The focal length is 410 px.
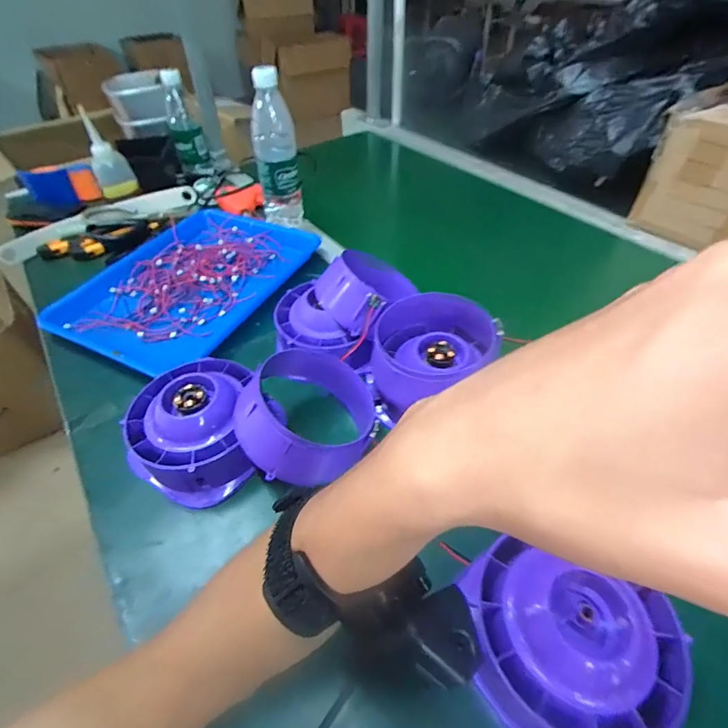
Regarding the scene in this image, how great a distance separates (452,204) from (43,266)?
0.959 m

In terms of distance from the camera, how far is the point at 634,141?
2.017ft

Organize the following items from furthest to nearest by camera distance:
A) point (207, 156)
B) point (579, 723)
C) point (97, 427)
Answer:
point (207, 156), point (97, 427), point (579, 723)

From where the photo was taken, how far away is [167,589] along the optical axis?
337 millimetres

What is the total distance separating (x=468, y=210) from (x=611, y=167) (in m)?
0.448

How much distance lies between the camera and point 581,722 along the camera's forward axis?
0.769 feet

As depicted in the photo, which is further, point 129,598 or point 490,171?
point 490,171

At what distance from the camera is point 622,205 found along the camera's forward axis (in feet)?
2.444

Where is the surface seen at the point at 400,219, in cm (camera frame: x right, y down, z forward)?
(10.1, -40.2, 112.5)

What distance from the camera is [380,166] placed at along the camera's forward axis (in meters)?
1.162

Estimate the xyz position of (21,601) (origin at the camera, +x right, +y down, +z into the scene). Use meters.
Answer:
(-0.916, 0.637, 1.087)

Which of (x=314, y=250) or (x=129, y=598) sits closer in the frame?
(x=129, y=598)

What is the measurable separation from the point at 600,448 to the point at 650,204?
75.9 centimetres

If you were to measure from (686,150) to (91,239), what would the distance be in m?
0.931

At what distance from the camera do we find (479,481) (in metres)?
0.110

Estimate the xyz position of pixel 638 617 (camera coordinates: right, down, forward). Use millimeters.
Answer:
(178, 165, 263)

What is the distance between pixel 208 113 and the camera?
2.678 ft

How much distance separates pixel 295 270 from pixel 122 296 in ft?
0.825

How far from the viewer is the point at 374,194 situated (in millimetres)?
1089

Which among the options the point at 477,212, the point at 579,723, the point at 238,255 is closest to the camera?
the point at 579,723

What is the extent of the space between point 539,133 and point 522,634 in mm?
817

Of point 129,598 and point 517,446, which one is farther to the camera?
point 129,598

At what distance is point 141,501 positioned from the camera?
379 mm
